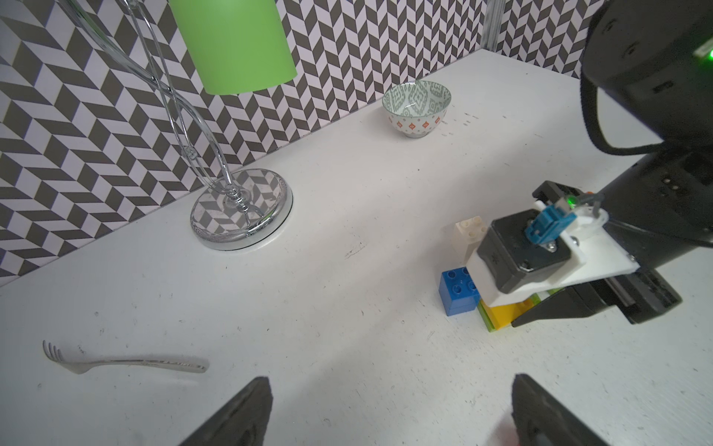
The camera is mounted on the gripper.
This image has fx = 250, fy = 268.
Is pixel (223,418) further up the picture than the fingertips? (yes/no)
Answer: No.
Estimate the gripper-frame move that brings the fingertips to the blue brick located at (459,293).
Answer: It's 0.080 meters right, 0.065 meters down and 0.129 meters forward.
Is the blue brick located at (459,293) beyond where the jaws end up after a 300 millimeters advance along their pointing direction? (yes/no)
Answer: No.
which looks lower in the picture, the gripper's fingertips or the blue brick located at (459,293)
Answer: In the picture, the gripper's fingertips appear lower than the blue brick located at (459,293).
